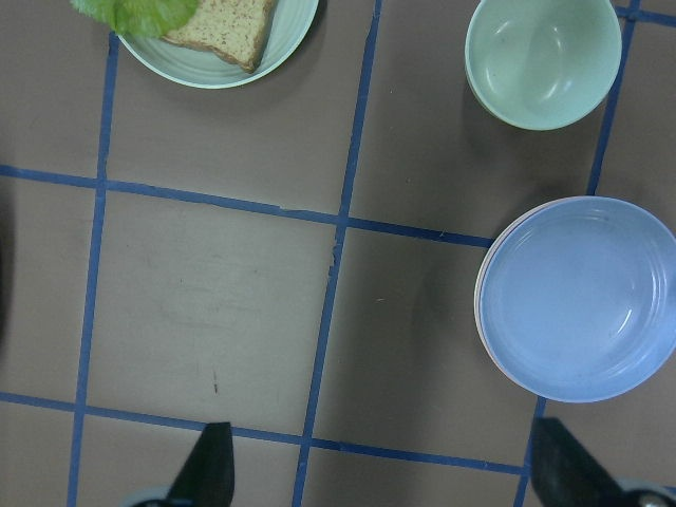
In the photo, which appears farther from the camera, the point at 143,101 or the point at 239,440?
the point at 239,440

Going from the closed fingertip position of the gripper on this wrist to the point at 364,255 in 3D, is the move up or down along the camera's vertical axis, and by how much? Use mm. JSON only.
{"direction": "up", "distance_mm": 56}

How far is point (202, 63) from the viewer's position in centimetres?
46.4

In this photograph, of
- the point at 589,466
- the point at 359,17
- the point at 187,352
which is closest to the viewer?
the point at 589,466

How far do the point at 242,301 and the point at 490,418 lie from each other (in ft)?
0.958

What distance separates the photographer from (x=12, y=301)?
0.502 meters

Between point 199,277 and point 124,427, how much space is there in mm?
185

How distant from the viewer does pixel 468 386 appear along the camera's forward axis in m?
0.518

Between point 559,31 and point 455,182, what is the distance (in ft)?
0.553

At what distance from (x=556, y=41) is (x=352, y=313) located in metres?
0.329

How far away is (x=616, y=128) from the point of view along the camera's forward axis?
483 mm

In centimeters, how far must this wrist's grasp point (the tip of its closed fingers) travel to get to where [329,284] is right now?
34.3

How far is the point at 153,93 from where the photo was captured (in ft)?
1.557

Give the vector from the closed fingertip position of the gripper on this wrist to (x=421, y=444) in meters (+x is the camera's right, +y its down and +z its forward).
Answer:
(0.074, 0.148, 0.366)

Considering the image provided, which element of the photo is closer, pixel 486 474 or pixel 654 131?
pixel 654 131

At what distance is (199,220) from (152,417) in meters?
0.218

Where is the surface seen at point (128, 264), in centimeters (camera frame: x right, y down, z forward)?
(-21.8, 1.2, 49.7)

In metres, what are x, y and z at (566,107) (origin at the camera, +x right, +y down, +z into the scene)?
(0.208, -0.135, 0.454)

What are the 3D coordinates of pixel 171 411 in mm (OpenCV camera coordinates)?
(-182, 169, 519)

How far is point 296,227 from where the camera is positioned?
0.493 metres

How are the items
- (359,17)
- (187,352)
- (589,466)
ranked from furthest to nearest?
(187,352), (359,17), (589,466)

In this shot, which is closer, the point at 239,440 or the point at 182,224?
the point at 182,224

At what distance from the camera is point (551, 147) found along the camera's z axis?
19.10 inches

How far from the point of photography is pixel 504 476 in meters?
0.533

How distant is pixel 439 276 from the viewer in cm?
50.2

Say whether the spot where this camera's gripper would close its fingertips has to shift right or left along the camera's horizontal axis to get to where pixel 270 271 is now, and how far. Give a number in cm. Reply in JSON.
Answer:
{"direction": "left", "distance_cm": 8.5}

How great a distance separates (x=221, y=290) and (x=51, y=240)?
7.02 inches
